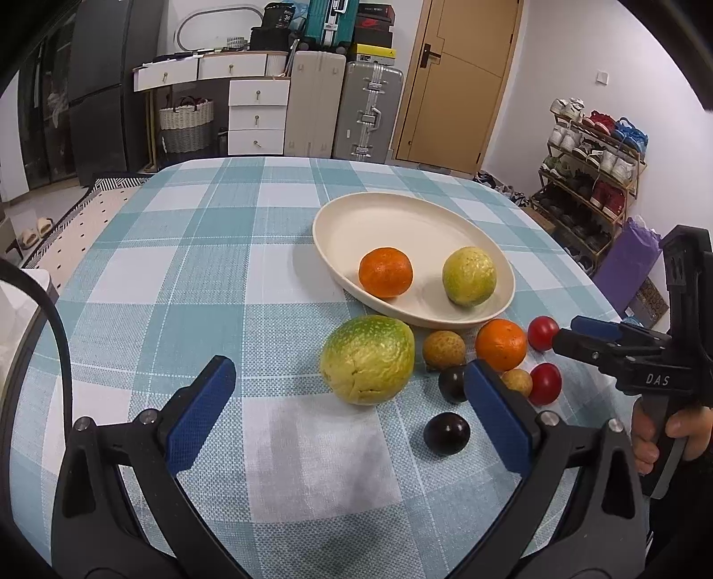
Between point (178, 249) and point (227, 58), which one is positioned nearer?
point (178, 249)

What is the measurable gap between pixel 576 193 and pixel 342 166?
155.6 cm

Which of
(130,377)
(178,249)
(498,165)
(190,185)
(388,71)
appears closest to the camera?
(130,377)

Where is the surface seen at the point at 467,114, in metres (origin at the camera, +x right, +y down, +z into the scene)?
(1.052, -1.459, 1.952)

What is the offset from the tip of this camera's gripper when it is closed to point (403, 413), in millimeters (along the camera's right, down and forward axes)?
(33, 46, 19)

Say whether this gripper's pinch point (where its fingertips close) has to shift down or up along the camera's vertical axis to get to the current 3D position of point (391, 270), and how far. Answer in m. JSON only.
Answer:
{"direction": "up", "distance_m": 0.041}

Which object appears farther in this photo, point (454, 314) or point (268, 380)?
point (454, 314)

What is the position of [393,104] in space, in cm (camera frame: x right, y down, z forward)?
(26.6, -104.2, 139.0)

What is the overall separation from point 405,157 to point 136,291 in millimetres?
2375

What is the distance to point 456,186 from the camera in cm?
48.9

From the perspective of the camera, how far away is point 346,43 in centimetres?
116.5

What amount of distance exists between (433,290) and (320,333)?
0.110 meters

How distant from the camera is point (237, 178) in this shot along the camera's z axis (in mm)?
360

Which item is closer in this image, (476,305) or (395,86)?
(476,305)

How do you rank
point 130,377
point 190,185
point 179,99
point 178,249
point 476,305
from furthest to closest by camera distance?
point 179,99 → point 190,185 → point 178,249 → point 476,305 → point 130,377

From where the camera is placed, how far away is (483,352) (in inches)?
6.74

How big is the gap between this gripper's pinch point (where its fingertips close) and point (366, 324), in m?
0.017

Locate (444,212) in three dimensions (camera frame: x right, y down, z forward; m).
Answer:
(0.117, -0.080, 0.312)

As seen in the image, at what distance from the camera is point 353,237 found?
272mm

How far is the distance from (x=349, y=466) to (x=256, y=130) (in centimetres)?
169.3

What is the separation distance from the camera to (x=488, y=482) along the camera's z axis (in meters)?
0.114

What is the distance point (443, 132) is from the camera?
205.9cm

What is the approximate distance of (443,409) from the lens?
0.502 ft

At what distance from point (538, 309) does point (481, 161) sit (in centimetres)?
261.4

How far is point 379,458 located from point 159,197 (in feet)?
1.252

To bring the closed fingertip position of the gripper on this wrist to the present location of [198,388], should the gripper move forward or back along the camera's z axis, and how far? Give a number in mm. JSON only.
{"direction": "back", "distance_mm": 52}

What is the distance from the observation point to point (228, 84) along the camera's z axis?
1.285 meters
